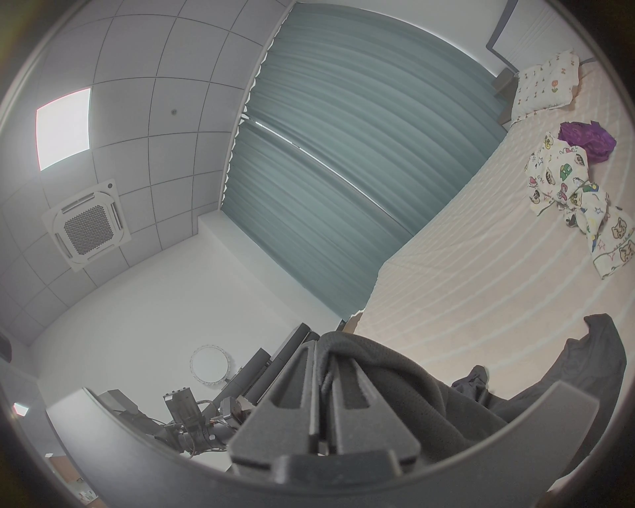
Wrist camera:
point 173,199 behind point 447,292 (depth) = 1.4 m
